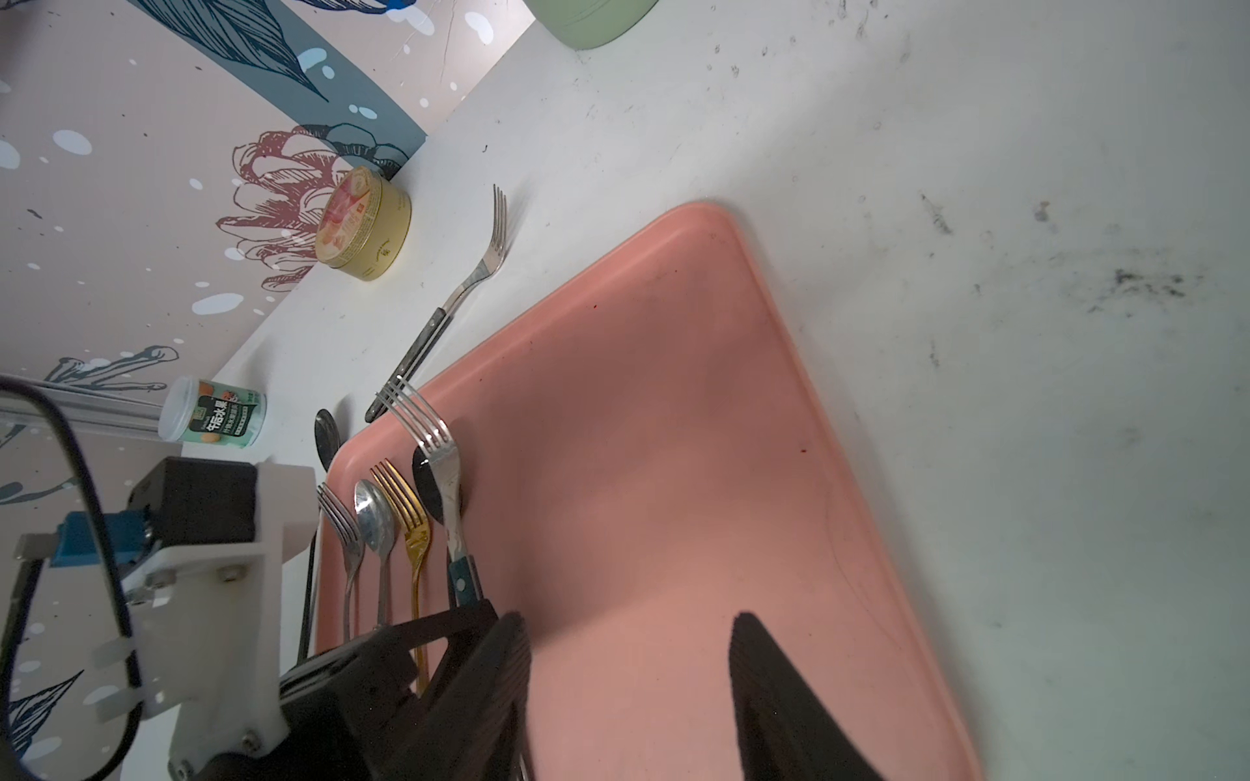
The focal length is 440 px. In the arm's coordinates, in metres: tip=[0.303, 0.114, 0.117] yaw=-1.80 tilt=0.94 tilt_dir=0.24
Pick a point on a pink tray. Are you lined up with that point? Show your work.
Pink tray: pixel (666, 506)
Where the gripper would land if lowered straight down: (763, 598)
Error right in the picture ≈ -0.044 m
Error up in the picture ≈ 0.037 m
Picture right, in the arm's axes = (cos(yaw), sin(yaw)) = (cos(-1.80), sin(-1.80)) = (-0.227, -0.974)
Picture up, in the arm's axes = (-sin(yaw), cos(yaw)) = (0.974, -0.227)
Move = error right × picture right + error up × picture up = -0.044 × (-0.227, -0.974) + 0.037 × (0.974, -0.227) = (0.046, 0.034) m
Goal = tip + move = (0.303, 0.114) + (0.046, 0.034) = (0.349, 0.148) m
Distance to move = √(0.046² + 0.034²) = 0.057 m
Lined up (within 0.02 m)? 0.057 ≥ 0.02, so no
